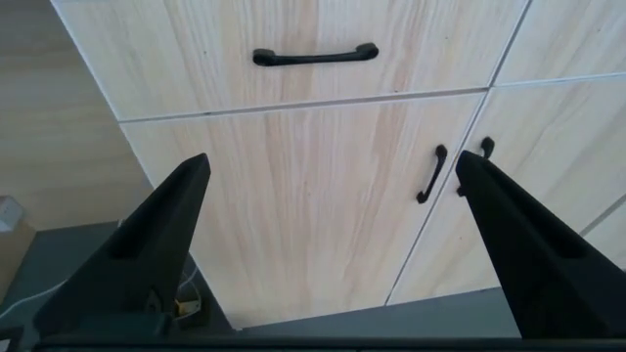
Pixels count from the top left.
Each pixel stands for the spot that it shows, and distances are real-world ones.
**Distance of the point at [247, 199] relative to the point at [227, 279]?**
~0.270 m

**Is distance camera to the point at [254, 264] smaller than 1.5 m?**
yes

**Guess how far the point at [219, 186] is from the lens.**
~0.490 m

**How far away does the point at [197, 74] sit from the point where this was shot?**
~0.338 m

